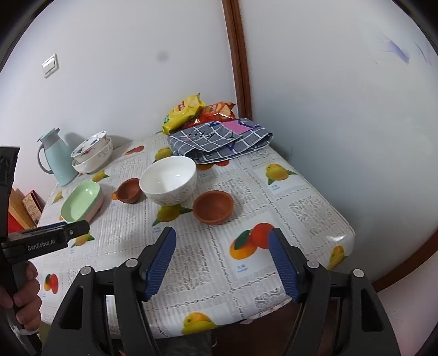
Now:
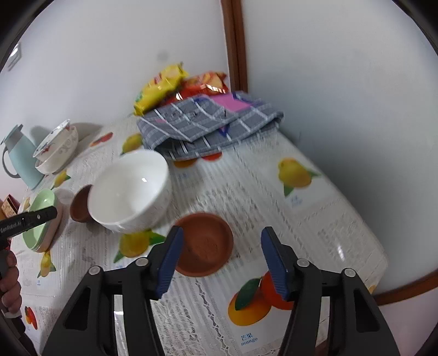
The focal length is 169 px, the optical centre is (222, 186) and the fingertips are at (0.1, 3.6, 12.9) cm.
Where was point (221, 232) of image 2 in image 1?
[227, 201]
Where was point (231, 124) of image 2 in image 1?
[236, 142]
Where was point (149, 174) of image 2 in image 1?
[181, 171]
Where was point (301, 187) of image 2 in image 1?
[280, 179]
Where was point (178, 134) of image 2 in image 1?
[199, 147]
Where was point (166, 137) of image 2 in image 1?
[192, 148]
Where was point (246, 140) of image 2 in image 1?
[246, 152]
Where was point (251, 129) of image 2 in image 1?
[250, 145]
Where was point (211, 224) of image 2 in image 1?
[221, 198]
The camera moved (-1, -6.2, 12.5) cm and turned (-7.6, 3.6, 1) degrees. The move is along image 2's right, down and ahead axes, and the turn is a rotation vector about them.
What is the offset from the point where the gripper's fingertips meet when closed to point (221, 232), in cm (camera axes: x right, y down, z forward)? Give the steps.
Match in image 1: (227, 201)
Lens distortion: small
Corrected for the turn = (227, 201) rotated by (7.6, -3.6, -1) degrees = (216, 179)
Disparity in y = 179 - 232 = -53 px
Pixels from centre = 179 - 186 = -7 px
Depth = (focal length × move down - pixels from centre × move ahead) / disparity = (169 × (-6.2) - (-7) × 12.5) / (-53) = (-1047.8 - (-87.5)) / (-53) = -960.3 / (-53) = 18.1 cm
Right of the camera = (x - centre x) × depth / focal length = (221 - 222) × 18.1 / 169 = -0.1 cm
Down from the camera = (y - centre y) × depth / focal length = (232 - 186) × 18.1 / 169 = 4.9 cm
Offset = (right, down, depth) - fingertips = (-0.1, 4.9, 18.1) - (0.1, 3.6, 12.9) = (-0.2, 1.3, 5.2) cm
Is that point where the fingertips would close? no
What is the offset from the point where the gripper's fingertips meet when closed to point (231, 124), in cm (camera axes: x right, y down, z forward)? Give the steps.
Match in image 1: (236, 142)
Lens distortion: small
Corrected for the turn = (236, 142) rotated by (7.6, -3.6, -1) degrees = (225, 117)
Disparity in y = 117 - 124 = -7 px, too small to triangulate
Estimated depth ≈ 30.0 cm
Right of the camera ≈ 1.6 cm
Down from the camera ≈ -11.6 cm
Offset = (right, down, depth) - fingertips = (1.6, -11.6, 30.0) - (0.1, 3.6, 12.9) = (1.5, -15.2, 17.1) cm
Is that point where the fingertips would close? no
